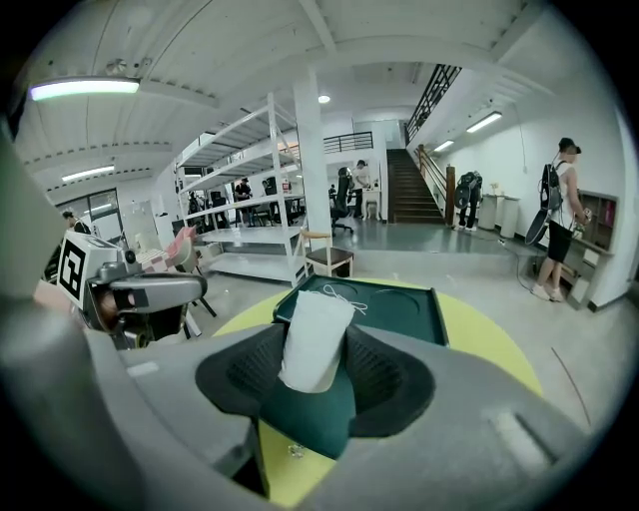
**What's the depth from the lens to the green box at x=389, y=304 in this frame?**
0.22 m.

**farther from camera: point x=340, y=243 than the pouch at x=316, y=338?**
Yep.

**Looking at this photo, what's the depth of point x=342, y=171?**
2.32 m.

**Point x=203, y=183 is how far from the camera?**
1.67 m.

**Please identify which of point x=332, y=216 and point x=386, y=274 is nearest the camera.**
Point x=386, y=274.

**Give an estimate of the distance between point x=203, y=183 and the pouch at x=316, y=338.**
2.41 m.

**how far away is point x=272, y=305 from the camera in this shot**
0.37 m.

